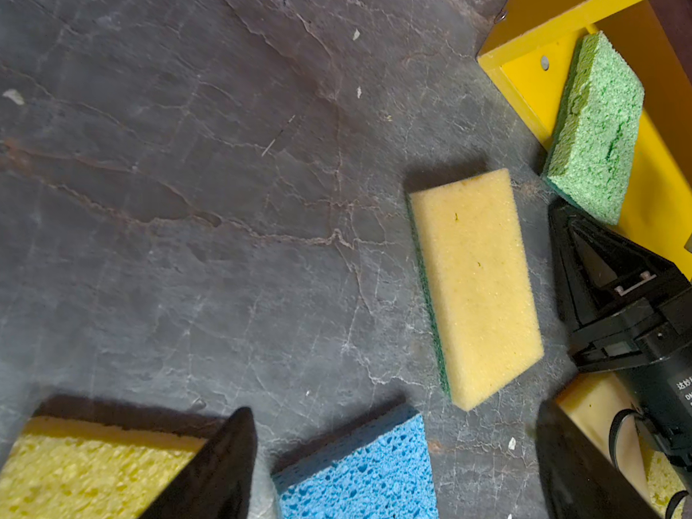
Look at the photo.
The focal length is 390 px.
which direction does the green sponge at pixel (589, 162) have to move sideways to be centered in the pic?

Left

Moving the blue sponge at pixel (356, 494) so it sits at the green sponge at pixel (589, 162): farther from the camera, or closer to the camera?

Farther

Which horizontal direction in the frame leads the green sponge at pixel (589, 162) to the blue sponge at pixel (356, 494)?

Left

